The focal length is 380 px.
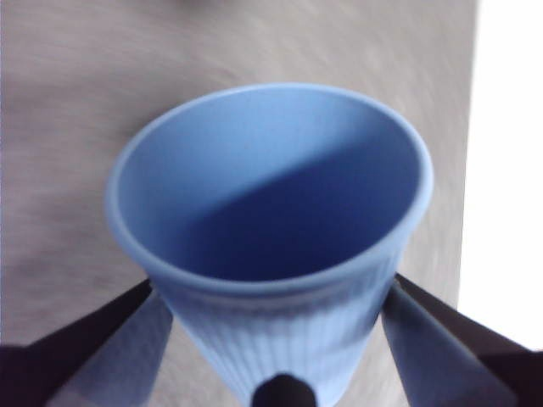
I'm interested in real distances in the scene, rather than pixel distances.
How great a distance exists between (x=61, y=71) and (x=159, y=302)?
4.15 inches

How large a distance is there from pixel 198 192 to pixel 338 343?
0.061m

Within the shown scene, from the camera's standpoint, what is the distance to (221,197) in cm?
12.8

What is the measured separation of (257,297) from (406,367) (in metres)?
0.066

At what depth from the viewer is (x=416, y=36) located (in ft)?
1.358

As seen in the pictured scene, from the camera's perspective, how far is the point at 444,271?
2.346ft

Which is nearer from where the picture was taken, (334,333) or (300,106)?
(334,333)

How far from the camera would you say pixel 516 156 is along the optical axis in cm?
61.8

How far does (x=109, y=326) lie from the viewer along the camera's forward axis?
0.290 feet

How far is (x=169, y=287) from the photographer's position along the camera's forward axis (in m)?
0.072

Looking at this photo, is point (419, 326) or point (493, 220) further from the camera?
point (493, 220)

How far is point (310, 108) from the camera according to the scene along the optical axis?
0.370 ft

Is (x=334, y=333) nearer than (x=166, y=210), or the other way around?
(x=334, y=333)

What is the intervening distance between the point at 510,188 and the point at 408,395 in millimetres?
646

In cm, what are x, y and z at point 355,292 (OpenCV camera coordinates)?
(1.5, 1.7, 7.3)

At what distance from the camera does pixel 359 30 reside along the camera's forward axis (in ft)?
1.053

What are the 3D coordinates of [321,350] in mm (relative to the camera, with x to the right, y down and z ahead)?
(10, 34, 87)

